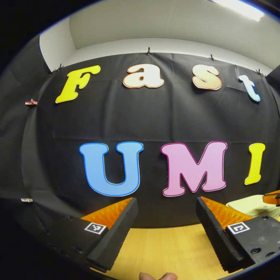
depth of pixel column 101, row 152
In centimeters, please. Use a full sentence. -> Pixel column 101, row 152 is at a depth of 61.5 centimeters.
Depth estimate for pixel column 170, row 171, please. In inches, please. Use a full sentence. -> From the lens, pixel column 170, row 171 is about 22.6 inches away.
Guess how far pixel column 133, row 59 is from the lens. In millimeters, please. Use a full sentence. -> From the viewpoint of this photo, pixel column 133, row 59 is 666 millimeters away.
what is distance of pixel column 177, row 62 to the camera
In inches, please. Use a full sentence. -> From the lens, pixel column 177, row 62 is about 24.3 inches away.
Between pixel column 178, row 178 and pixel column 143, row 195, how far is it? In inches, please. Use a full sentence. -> The distance separating pixel column 143, row 195 and pixel column 178, row 178 is roughly 8.3 inches.
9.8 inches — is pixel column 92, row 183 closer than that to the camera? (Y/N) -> N
